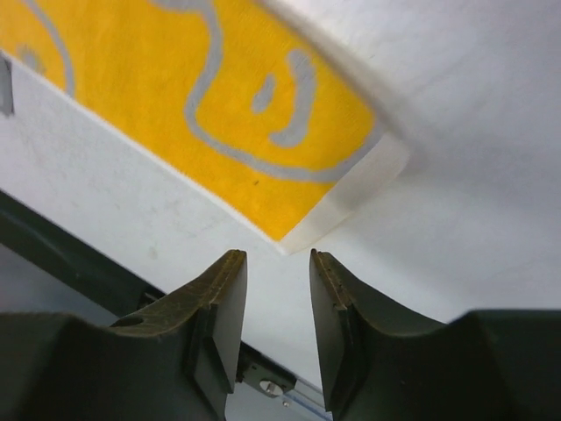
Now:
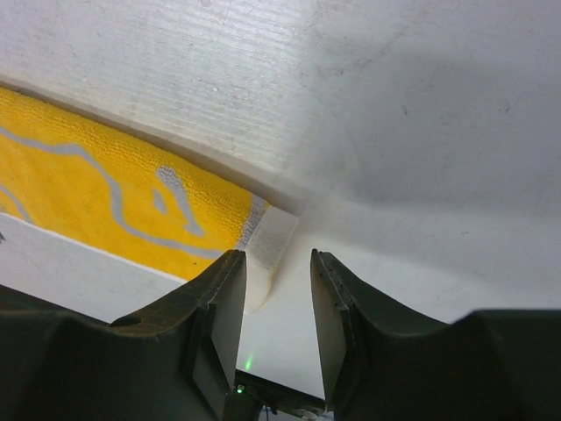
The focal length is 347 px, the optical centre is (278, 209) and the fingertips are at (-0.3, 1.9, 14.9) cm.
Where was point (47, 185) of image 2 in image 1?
[123, 48]
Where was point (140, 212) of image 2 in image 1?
[223, 107]
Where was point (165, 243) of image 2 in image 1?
[229, 153]
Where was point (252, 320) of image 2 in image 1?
[278, 267]
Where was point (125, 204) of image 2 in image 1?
[210, 93]
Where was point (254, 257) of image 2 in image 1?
[335, 195]
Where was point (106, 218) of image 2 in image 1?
[173, 107]
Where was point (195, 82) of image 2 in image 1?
out of view
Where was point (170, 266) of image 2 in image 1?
[218, 183]
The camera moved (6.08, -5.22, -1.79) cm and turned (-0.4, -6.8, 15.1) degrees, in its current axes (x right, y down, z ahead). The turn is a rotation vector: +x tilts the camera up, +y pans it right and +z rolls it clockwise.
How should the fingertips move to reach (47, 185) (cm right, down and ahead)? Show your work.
Same point in image 1: (123, 48)
Lens distortion: small
Corrected for the turn = (123, 48) rotated by (0.4, 6.8, -15.1) degrees = (135, 92)
Parallax in y = 92 - 185 = -93 px
Pixels from centre = 92 - 209 = -117 px
Depth = (focal length * move down - pixels from centre * move ahead) / parallax = (347 * (-5.22) - (-117) * (-1.79)) / (-93) = (-1811.34 - 209.43) / (-93) = -2020.77 / (-93) = 21.7 cm
Right of the camera ~ -14.7 cm
Down from the camera ~ -1.5 cm
Offset = (right, down, depth) - fingertips = (-14.7, -1.5, 21.7) - (-0.3, 1.9, 14.9) = (-14.4, -3.4, 6.8) cm
Between the fingers? no
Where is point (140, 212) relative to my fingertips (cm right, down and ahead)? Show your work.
Same point in image 1: (223, 107)
Lens distortion: small
Corrected for the turn = (223, 107) rotated by (0.4, 6.8, -15.1) degrees = (240, 118)
Parallax in x = 240 - 140 = 100 px
Pixels from centre = 240 - 278 = -38 px
Depth = (focal length * move right - pixels from centre * move ahead) / parallax = (347 * 6.08 - (-38) * (-1.79)) / 100 = (2109.76 - 68.02) / 100 = 2041.74 / 100 = 20.4 cm
Right of the camera = (x - centre x) * depth / focal length = (140 - 278) * 20.4 / 347 = -8.1 cm
Down from the camera = (y - centre y) * depth / focal length = (212 - 209) * 20.4 / 347 = 0.2 cm
Offset = (right, down, depth) - fingertips = (-8.1, 0.2, 20.4) - (-0.3, 1.9, 14.9) = (-7.8, -1.7, 5.5) cm
Between the fingers? no
